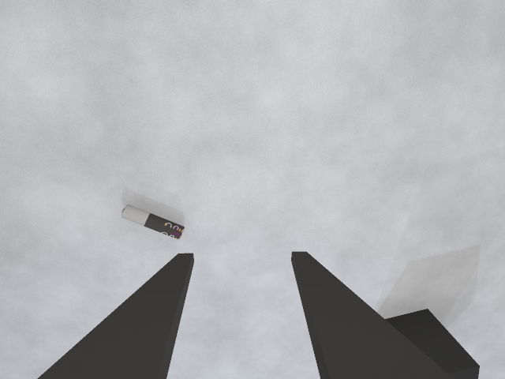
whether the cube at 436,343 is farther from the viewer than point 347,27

yes

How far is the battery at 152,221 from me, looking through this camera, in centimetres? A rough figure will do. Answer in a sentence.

From the lens, the battery at 152,221 is about 19 centimetres away.

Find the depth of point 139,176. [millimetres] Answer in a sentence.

From the viewpoint of this photo, point 139,176 is 189 millimetres away.

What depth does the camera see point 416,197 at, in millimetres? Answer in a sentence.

In camera coordinates, point 416,197 has a depth of 214 millimetres.

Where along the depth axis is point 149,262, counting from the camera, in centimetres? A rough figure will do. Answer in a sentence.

From where the picture was taken, point 149,262 is about 21 centimetres away.

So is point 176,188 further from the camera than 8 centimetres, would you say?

yes

